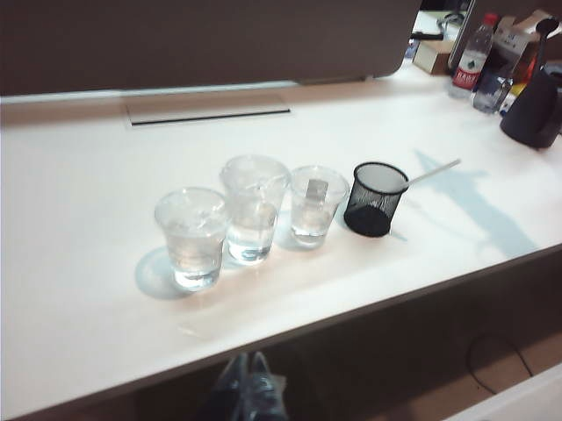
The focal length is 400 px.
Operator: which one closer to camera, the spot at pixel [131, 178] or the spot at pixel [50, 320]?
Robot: spot at pixel [50, 320]
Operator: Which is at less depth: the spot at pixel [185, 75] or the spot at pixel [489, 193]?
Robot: spot at pixel [489, 193]
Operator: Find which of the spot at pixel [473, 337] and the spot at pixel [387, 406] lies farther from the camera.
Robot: spot at pixel [473, 337]
